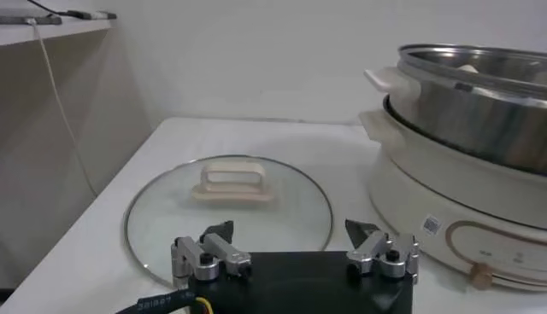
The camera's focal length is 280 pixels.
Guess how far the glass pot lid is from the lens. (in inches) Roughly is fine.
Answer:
The distance between the lens and the glass pot lid is 16 inches.
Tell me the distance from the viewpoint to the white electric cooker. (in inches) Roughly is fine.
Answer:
From the viewpoint of this photo, the white electric cooker is 11 inches away.
